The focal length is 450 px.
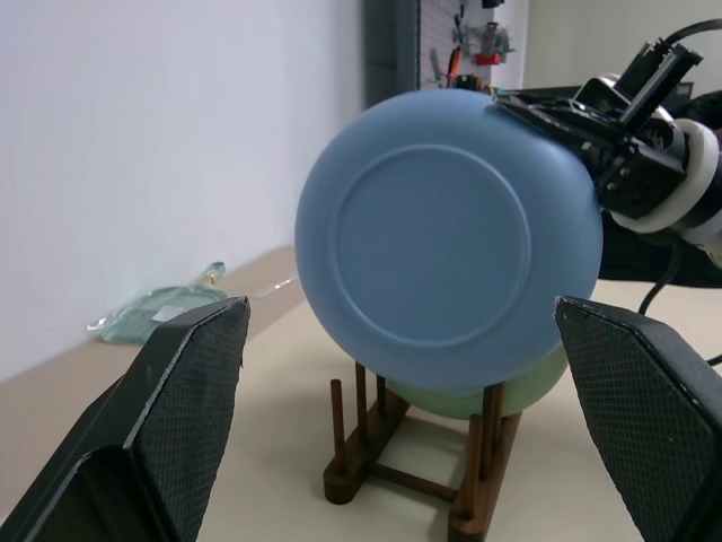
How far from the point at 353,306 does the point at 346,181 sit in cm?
7.1

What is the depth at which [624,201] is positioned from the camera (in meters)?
0.25

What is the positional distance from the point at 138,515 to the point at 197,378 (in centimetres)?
2.1

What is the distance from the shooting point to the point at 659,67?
0.784 ft

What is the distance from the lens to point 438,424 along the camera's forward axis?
1.269 feet

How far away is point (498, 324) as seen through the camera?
0.23m

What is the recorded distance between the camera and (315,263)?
0.26 meters

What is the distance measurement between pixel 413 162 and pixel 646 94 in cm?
13.6

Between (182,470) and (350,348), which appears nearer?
(182,470)

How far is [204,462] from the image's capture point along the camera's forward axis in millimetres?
74

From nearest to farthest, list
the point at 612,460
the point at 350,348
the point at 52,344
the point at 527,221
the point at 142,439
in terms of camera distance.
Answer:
the point at 142,439
the point at 612,460
the point at 527,221
the point at 350,348
the point at 52,344

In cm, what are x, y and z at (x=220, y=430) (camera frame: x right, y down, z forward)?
(-2.6, 2.9, 8.2)

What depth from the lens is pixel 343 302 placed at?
258mm

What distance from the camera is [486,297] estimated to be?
22.9 cm

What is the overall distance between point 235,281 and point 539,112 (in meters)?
0.62

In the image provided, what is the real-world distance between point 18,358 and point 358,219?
49.4 centimetres

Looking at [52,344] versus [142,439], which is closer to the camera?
[142,439]

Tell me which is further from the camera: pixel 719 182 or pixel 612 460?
pixel 719 182

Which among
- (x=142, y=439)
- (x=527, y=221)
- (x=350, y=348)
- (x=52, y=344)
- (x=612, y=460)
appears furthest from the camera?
(x=52, y=344)

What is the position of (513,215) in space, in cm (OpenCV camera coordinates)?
(7.7, -2.9, 22.2)

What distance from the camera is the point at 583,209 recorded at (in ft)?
0.74

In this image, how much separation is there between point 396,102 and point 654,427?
8.31 inches

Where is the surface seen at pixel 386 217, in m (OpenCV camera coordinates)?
(0.014, -0.030, 0.240)
